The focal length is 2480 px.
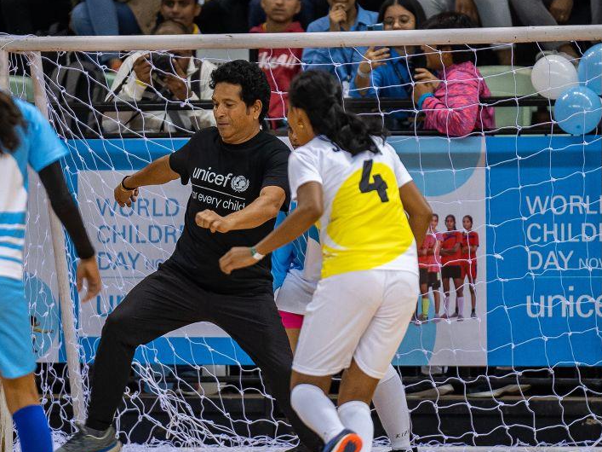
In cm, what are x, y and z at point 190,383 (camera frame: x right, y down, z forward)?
(-76, 108, 1711)

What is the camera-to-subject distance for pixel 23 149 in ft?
30.2

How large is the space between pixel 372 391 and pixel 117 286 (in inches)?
249

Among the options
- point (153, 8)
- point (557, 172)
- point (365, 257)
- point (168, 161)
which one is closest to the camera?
point (365, 257)

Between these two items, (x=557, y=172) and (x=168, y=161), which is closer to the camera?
(x=168, y=161)

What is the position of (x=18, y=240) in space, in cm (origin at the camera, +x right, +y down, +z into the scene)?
(-104, 6, 915)

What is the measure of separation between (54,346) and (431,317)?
256cm

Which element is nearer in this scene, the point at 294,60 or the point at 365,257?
the point at 365,257

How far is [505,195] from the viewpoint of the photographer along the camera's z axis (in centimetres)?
1623

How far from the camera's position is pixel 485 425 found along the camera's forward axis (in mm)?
16613

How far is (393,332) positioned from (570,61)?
6.70 metres

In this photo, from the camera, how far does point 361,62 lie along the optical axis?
52.3 feet

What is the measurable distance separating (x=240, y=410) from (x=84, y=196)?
5.98ft

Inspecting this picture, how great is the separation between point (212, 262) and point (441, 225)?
3422mm

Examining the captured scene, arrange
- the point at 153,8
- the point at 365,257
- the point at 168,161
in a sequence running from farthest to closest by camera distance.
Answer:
the point at 153,8 > the point at 168,161 > the point at 365,257

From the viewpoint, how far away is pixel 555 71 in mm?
16455

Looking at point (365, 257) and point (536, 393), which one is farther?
point (536, 393)

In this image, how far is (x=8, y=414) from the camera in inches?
601

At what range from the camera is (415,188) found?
10.8 meters

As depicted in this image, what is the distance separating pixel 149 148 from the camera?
1671cm

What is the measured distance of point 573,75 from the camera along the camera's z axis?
54.0 feet

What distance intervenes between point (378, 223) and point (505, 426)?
6.04 m

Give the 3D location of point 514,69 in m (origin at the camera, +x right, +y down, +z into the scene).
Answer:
(1.50, -1.09, 17.42)
